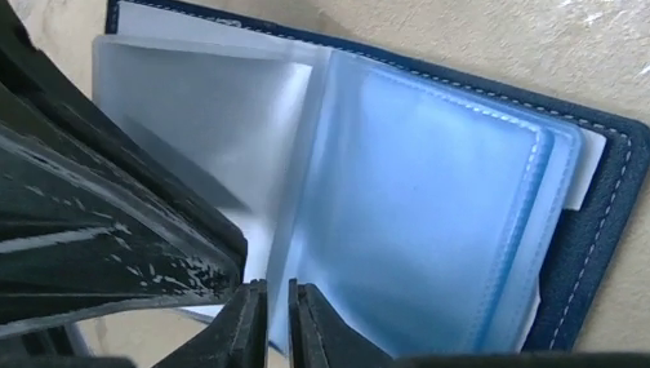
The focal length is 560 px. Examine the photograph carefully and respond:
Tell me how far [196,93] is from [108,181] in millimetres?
50

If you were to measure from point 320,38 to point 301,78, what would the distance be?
0.043 feet

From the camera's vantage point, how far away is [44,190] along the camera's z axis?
0.125m

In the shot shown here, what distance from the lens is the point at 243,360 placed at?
3.48 inches

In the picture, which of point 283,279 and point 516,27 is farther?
point 283,279

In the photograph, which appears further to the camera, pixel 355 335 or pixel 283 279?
pixel 283 279

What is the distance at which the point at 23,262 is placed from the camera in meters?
0.132

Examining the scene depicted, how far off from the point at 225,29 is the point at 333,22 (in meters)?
0.036

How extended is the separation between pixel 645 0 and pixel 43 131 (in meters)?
0.128

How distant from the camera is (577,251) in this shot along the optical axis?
0.123 m

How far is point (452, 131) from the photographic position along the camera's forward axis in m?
0.132

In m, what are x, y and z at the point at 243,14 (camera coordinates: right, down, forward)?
(-0.028, -0.058, 0.188)

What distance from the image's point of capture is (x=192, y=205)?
14.5 cm

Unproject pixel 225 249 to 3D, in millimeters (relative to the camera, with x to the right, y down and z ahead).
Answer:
(-26, 17, 144)

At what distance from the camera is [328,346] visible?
0.308 ft

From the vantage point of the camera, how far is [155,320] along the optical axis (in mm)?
246

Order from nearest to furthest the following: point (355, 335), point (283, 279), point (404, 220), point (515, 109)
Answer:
point (355, 335) < point (515, 109) < point (404, 220) < point (283, 279)

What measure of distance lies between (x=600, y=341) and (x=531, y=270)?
2.3 centimetres

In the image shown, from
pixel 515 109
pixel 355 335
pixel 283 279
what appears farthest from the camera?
pixel 283 279

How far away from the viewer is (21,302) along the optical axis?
135 mm

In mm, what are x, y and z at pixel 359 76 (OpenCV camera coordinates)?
(9, -29, 149)

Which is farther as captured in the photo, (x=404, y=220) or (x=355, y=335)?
(x=404, y=220)
